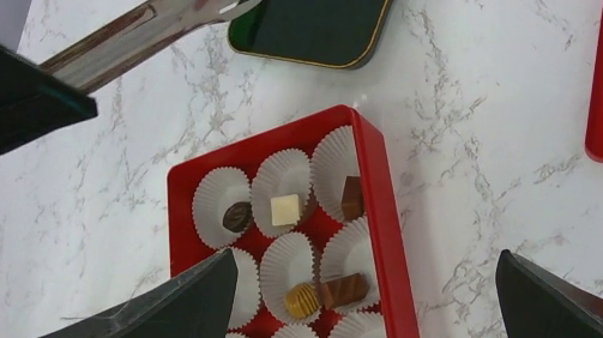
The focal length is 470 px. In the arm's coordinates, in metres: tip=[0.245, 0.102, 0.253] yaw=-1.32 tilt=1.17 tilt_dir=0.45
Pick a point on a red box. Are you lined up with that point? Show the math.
Red box: pixel (301, 134)
Where the gripper would land if lowered vertically: (493, 298)
Offset right in the picture ≈ -0.150 m
Offset up in the picture ≈ 0.145 m
Picture right, in the arm's axes = (cos(yaw), sin(yaw)) = (cos(-1.32), sin(-1.32)) = (0.248, -0.969)
Picture up, in the arm's axes = (-sin(yaw), cos(yaw)) = (0.969, 0.248)
Move = offset right × picture right + offset up × picture up = -0.150 × (0.248, -0.969) + 0.145 × (0.969, 0.248) = (0.103, 0.181) m
Target = tip + move = (0.245, 0.102) + (0.103, 0.181) = (0.348, 0.283) m
Length of the move = √(0.103² + 0.181²) = 0.208 m
Lined up (within 0.02 m)? 0.208 ≥ 0.02, so no
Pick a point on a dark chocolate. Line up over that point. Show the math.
Dark chocolate: pixel (345, 290)
Where the gripper would land if lowered vertically: (493, 298)
Offset right in the picture ≈ -0.114 m
Offset up in the picture ≈ 0.009 m
Picture right, in the arm's axes = (cos(yaw), sin(yaw)) = (cos(-1.32), sin(-1.32)) = (0.248, -0.969)
Picture up, in the arm's axes = (-sin(yaw), cos(yaw)) = (0.969, 0.248)
Move = offset right × picture right + offset up × picture up = -0.114 × (0.248, -0.969) + 0.009 × (0.969, 0.248) = (-0.020, 0.113) m
Target = tip + move = (0.245, 0.102) + (-0.020, 0.113) = (0.225, 0.215) m
Length of the move = √((-0.020)² + 0.113²) = 0.115 m
Lined up before the move (within 0.02 m)? 0.115 ≥ 0.02, so no
